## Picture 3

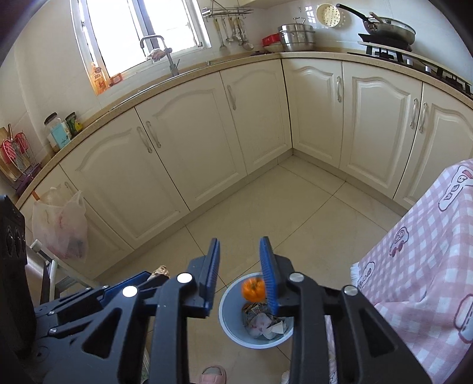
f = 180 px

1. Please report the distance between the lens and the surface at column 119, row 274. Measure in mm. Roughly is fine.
936mm.
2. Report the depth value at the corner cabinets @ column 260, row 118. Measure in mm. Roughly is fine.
1011mm.
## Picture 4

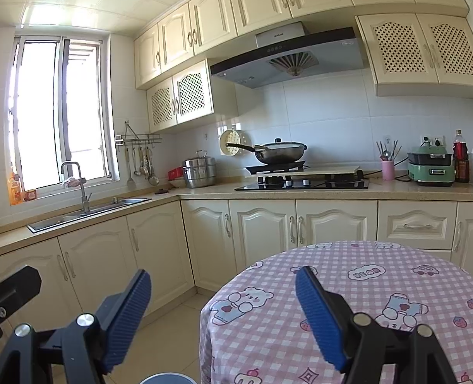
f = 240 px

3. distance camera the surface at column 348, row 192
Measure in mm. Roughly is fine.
998mm.
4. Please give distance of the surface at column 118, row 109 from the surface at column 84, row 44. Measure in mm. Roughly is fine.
806mm.
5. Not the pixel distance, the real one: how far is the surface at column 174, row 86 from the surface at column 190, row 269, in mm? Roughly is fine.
1478mm.
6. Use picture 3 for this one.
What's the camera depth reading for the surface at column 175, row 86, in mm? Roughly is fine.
654mm.
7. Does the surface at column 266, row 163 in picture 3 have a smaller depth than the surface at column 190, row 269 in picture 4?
Yep.
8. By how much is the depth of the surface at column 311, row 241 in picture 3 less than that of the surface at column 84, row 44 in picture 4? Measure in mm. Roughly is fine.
724mm.
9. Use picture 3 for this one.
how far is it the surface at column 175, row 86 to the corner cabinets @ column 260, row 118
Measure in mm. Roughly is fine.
540mm.
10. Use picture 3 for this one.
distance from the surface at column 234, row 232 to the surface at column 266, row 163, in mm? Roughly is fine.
549mm.
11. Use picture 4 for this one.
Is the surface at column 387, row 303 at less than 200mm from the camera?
Nope.
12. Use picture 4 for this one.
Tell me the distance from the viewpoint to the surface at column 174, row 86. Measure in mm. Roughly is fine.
1823mm.
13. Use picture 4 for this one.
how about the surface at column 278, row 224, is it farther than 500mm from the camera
Yep.
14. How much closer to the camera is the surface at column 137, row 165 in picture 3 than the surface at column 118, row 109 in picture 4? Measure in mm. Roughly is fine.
1056mm.
